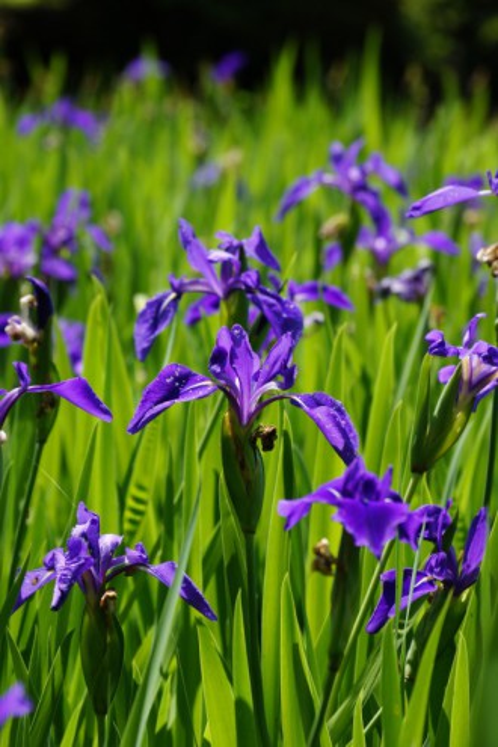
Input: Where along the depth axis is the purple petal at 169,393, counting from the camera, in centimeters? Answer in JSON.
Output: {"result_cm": 69.4}
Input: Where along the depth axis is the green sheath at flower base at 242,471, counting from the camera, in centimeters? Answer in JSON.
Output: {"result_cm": 67.3}
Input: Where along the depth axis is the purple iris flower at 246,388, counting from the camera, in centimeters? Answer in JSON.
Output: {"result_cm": 69.5}
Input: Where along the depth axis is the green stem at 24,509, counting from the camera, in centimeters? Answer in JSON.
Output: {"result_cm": 76.4}
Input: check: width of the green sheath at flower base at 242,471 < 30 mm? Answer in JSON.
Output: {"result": true}
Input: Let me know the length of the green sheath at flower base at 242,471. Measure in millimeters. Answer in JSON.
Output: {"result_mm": 51}
